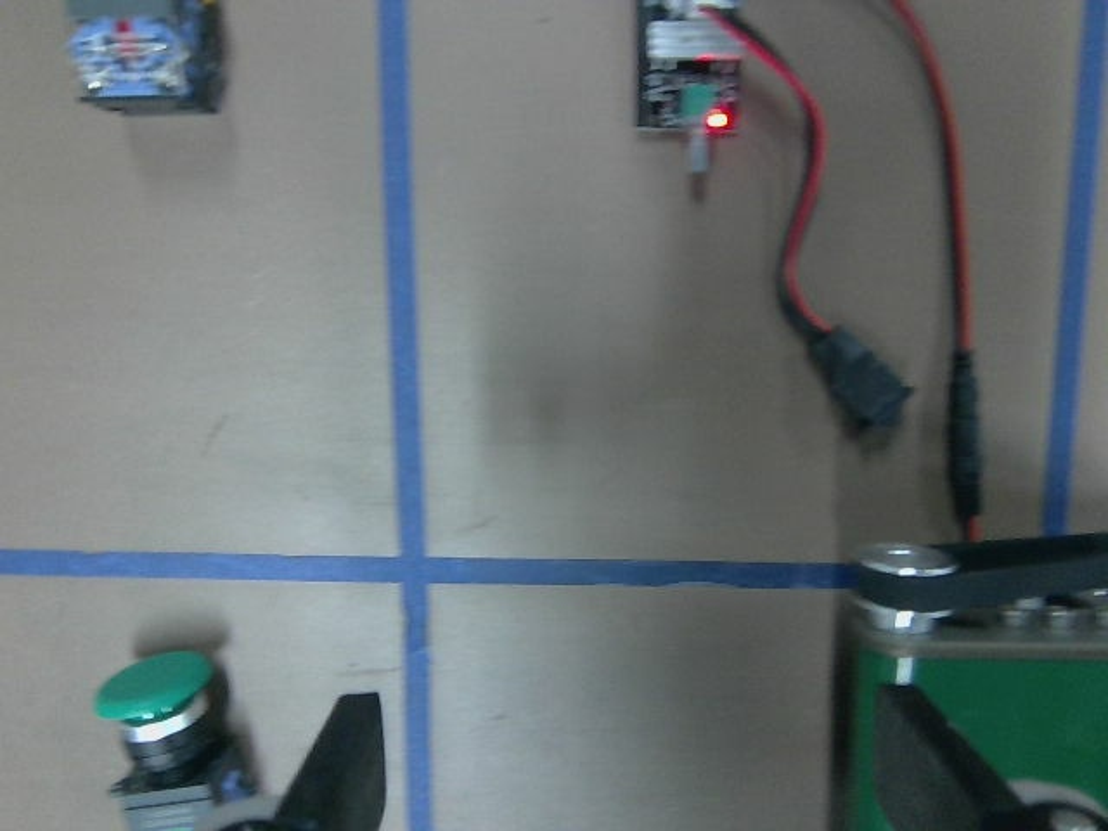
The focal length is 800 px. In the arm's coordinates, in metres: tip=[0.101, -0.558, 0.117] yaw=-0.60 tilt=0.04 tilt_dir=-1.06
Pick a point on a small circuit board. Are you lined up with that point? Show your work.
Small circuit board: at (686, 52)
Going straight down, the gripper lands at: (585, 538)
Gap right in the picture ≈ 0.034 m
Gap up in the picture ≈ 0.159 m
Picture right, in the arm's axes = (cos(yaw), sin(yaw)) = (cos(-0.60), sin(-0.60)) = (0.825, -0.565)
Picture up, in the arm's axes = (-sin(yaw), cos(yaw)) = (0.565, 0.825)
Move = gap right × picture right + gap up × picture up = 0.034 × (0.825, -0.565) + 0.159 × (0.565, 0.825) = (0.118, 0.112) m
Goal = tip + move = (0.101, -0.558) + (0.118, 0.112) = (0.219, -0.446) m
Length of the move = √(0.118² + 0.112²) = 0.163 m
Lined up (within 0.02 m)? 0.163 ≥ 0.02, so no
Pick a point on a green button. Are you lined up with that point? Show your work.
Green button: at (156, 688)
Going straight down, the gripper lands at: (585, 538)
Gap right in the picture ≈ -0.151 m
Gap up in the picture ≈ -0.047 m
Picture right, in the arm's axes = (cos(yaw), sin(yaw)) = (cos(-0.60), sin(-0.60)) = (0.825, -0.565)
Picture up, in the arm's axes = (-sin(yaw), cos(yaw)) = (0.565, 0.825)
Move = gap right × picture right + gap up × picture up = -0.151 × (0.825, -0.565) + (-0.047) × (0.565, 0.825) = (-0.151, 0.047) m
Goal = tip + move = (0.101, -0.558) + (-0.151, 0.047) = (-0.050, -0.511) m
Length of the move = √((-0.151)² + 0.047²) = 0.158 m
Lined up (within 0.02 m)? 0.158 ≥ 0.02, so no
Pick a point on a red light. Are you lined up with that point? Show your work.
Red light: at (717, 120)
Going straight down, the gripper lands at: (585, 538)
Gap right in the picture ≈ 0.045 m
Gap up in the picture ≈ 0.138 m
Picture right, in the arm's axes = (cos(yaw), sin(yaw)) = (cos(-0.60), sin(-0.60)) = (0.825, -0.565)
Picture up, in the arm's axes = (-sin(yaw), cos(yaw)) = (0.565, 0.825)
Move = gap right × picture right + gap up × picture up = 0.045 × (0.825, -0.565) + 0.138 × (0.565, 0.825) = (0.115, 0.088) m
Goal = tip + move = (0.101, -0.558) + (0.115, 0.088) = (0.216, -0.470) m
Length of the move = √(0.115² + 0.088²) = 0.145 m
Lined up (within 0.02 m)? 0.145 ≥ 0.02, so no
